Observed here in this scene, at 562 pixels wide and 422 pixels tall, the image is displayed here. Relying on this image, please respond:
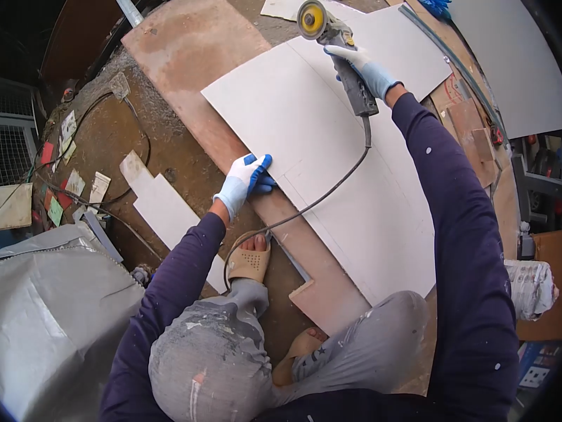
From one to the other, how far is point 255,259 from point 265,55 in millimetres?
556

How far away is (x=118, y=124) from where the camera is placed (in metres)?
0.535

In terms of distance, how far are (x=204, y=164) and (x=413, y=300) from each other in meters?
0.630

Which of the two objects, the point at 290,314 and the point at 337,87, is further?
the point at 290,314

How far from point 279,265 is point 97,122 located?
0.827m

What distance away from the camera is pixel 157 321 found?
0.226 meters

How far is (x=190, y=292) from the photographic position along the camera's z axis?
0.305 meters

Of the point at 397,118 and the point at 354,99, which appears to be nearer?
the point at 397,118

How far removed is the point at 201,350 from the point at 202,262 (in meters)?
0.197

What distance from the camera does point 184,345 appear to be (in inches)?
6.00

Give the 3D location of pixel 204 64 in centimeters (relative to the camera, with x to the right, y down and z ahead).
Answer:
(-19.8, -39.1, 45.1)

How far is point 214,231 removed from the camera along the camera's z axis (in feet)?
1.182

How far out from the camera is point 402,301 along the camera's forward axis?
0.355 m

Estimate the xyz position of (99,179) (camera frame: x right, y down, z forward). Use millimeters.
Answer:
(-636, -108, 553)

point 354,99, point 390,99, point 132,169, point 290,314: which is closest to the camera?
point 390,99

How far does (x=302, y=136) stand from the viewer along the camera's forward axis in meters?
0.489

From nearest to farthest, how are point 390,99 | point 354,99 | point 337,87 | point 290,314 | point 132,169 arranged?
point 390,99 → point 354,99 → point 337,87 → point 132,169 → point 290,314

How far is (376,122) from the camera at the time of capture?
0.548 metres

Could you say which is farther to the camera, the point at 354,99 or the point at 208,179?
the point at 208,179

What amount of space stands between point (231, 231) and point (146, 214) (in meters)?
0.283

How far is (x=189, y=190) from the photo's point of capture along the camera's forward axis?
59.9cm

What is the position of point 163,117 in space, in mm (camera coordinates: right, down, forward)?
(-359, -287, 548)

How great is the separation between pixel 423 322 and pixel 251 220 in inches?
20.57
